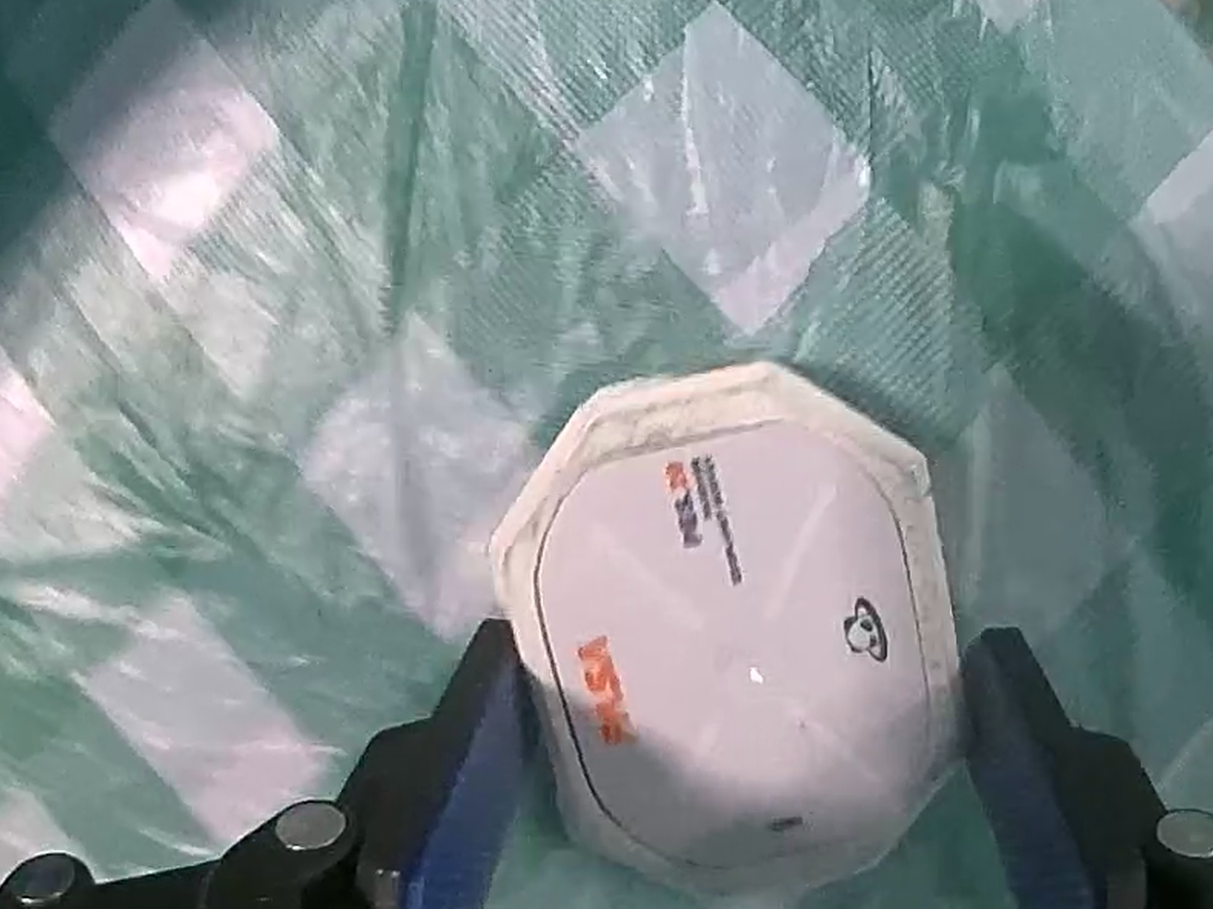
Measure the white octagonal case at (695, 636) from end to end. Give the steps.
Real size ≈ 5.3 cm
Endpoints: (525, 662), (949, 599)
Apparent size = √((949 - 525)² + (662 - 599)²) = 429 px
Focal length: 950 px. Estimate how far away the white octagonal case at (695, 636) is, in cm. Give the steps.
Distance = focal length · real size / apparent size = 950 · 5.3 / 429 = 11.7 cm
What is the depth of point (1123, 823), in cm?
7.8
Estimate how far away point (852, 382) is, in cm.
12.7
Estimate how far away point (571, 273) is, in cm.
12.4
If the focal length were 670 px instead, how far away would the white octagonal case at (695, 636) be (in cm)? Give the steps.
Distance = focal length · real size / apparent size = 670 · 5.3 / 429 = 8.3 cm
